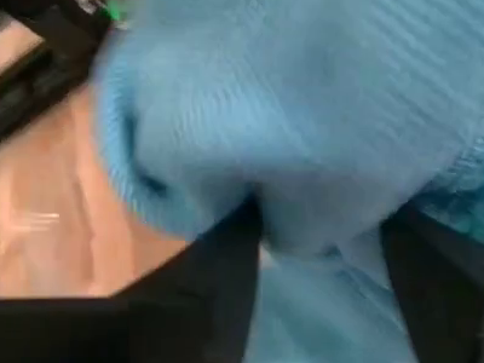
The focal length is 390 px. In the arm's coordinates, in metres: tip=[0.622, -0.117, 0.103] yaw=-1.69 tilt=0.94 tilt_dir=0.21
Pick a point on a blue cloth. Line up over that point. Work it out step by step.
Blue cloth: at (352, 70)
Going straight down, the gripper lands at: (326, 217)
Offset right in the picture ≈ 0.019 m
Offset up in the picture ≈ 0.018 m
Picture right, in the arm's axes = (cos(yaw), sin(yaw)) = (cos(-1.69), sin(-1.69)) = (-0.119, -0.993)
Picture up, in the arm's axes = (-sin(yaw), cos(yaw)) = (0.993, -0.119)
Move = offset right × picture right + offset up × picture up = 0.019 × (-0.119, -0.993) + 0.018 × (0.993, -0.119) = (0.016, -0.021) m
Goal = tip + move = (0.622, -0.117) + (0.016, -0.021) = (0.638, -0.138) m
Distance to move = √(0.016² + (-0.021)²) = 0.026 m
Lined up before the move (within 0.02 m)? 0.026 ≥ 0.02, so no
